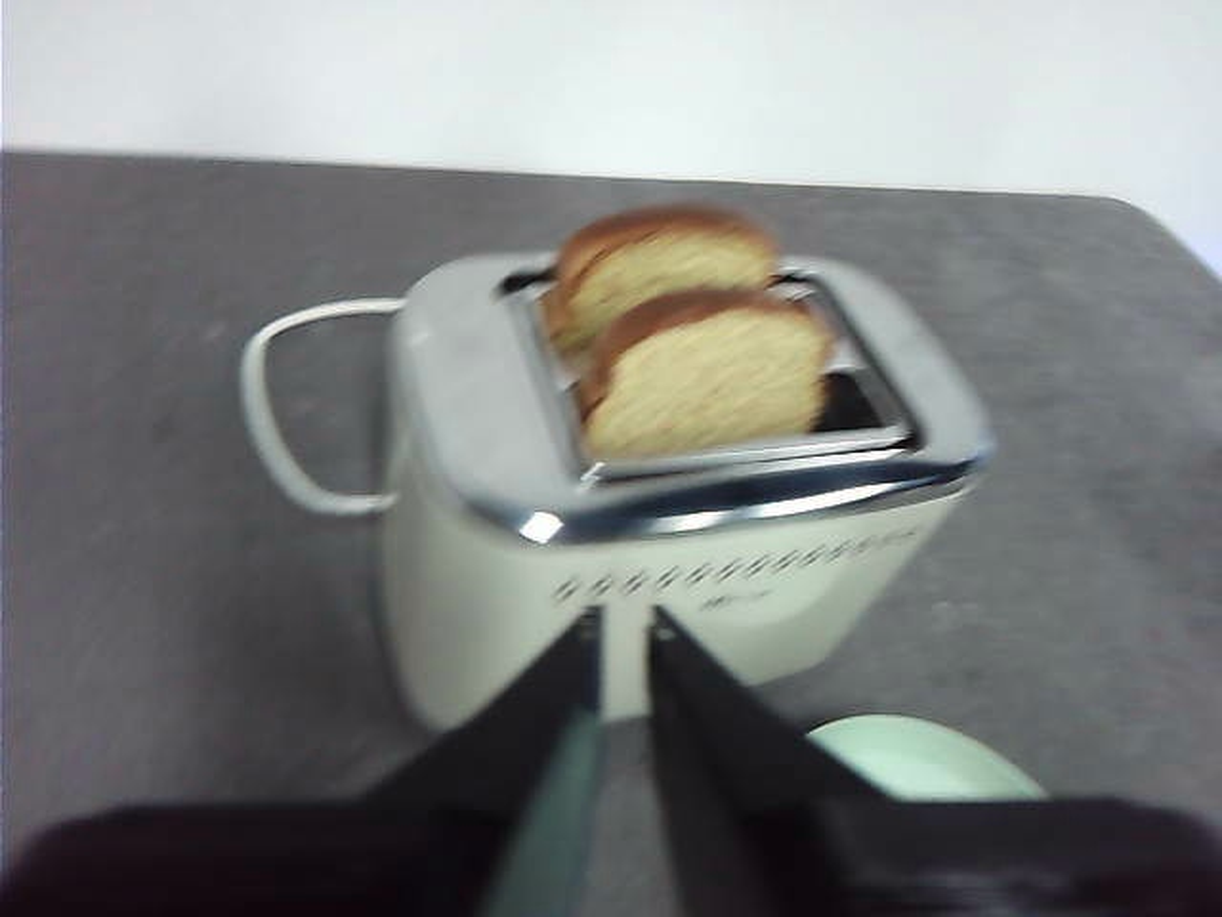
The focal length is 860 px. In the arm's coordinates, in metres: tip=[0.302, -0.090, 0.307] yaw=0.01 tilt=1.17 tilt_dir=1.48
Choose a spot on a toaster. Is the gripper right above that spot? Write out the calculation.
Toaster: pixel (449, 381)
Going straight down, the gripper lands: below the image
Offset right in the image ≈ -0.043 m
Offset up in the image ≈ 0.184 m
Image right, in the arm's axes = (cos(yaw), sin(yaw)) = (cos(0.01), sin(0.01)) = (1.000, 0.010)
Image up, in the arm's axes = (-sin(yaw), cos(yaw)) = (-0.010, 1.000)
Move = offset right * image right + offset up * image up = -0.043 * (1.000, 0.010) + 0.184 * (-0.010, 1.000) = (-0.045, 0.184) m
Goal = tip + move = (0.302, -0.090) + (-0.045, 0.184) = (0.257, 0.094) m
Length of the move = sqrt((-0.045)^2 + 0.184^2) = 0.189 m
Lined up (within 0.02 m)? 0.189 >= 0.02, so no
